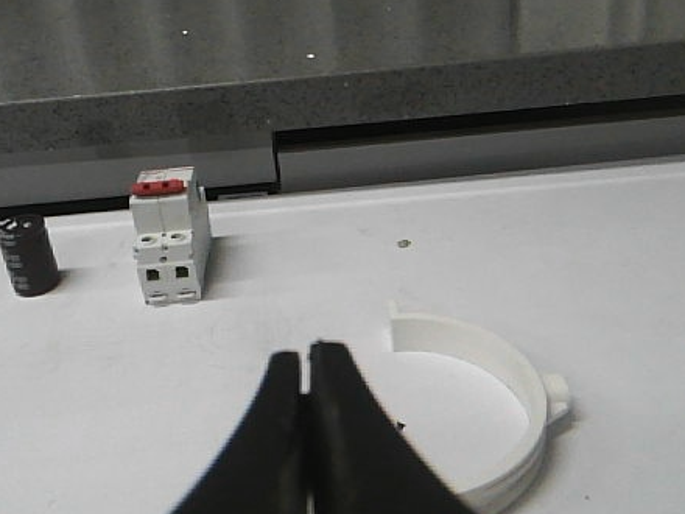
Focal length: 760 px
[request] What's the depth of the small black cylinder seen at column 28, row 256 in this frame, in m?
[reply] 0.474 m
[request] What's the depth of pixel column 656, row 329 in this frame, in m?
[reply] 0.418 m
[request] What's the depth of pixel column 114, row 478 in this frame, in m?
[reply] 0.353 m
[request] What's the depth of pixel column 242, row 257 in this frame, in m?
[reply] 0.508 m
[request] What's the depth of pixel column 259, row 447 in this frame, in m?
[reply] 0.086 m
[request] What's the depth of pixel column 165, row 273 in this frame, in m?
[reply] 0.455 m
